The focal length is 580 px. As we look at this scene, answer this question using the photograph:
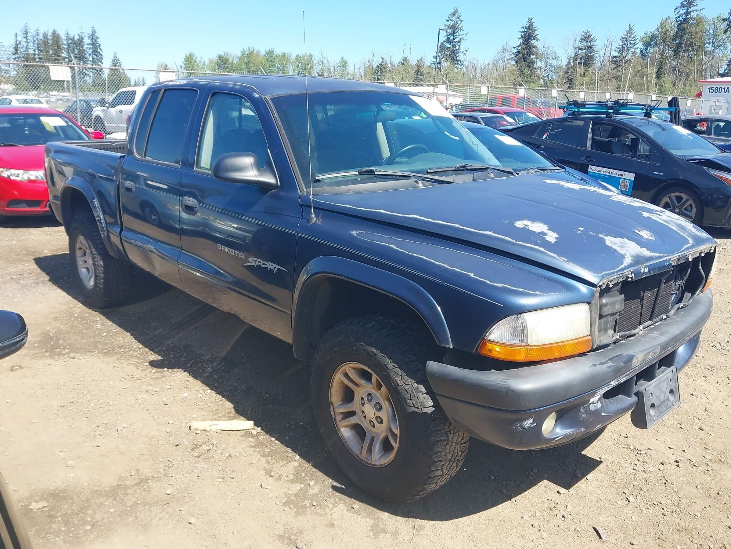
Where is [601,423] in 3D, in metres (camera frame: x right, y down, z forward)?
(0.99, 0.63, 2.44)

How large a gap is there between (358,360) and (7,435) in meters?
2.24

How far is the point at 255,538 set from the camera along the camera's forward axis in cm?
257

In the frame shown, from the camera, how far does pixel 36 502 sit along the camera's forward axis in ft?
9.13

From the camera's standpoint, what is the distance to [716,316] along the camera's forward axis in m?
5.24

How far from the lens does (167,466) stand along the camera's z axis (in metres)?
3.07

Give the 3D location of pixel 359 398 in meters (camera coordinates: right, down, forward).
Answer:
(-0.03, 0.60, 2.79)

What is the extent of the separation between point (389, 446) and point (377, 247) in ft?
3.12

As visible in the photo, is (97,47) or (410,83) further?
(97,47)

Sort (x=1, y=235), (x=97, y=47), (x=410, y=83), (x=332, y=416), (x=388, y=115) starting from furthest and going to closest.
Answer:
(x=97, y=47), (x=410, y=83), (x=1, y=235), (x=388, y=115), (x=332, y=416)

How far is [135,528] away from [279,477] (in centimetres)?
71

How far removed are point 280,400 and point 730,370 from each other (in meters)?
3.24

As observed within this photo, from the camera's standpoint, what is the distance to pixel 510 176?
3522mm

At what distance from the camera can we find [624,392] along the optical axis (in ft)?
8.39

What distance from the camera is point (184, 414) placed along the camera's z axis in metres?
3.56

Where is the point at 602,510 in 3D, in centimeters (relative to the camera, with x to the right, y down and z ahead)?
(114, 114, 280)

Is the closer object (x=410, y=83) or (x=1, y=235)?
(x=1, y=235)

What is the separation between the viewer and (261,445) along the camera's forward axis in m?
3.25

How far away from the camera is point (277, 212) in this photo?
3072mm

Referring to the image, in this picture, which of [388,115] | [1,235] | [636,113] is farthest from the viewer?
[636,113]

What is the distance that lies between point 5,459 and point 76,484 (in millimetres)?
523

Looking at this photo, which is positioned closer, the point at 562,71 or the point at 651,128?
the point at 651,128

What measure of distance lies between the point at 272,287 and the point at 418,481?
128 cm
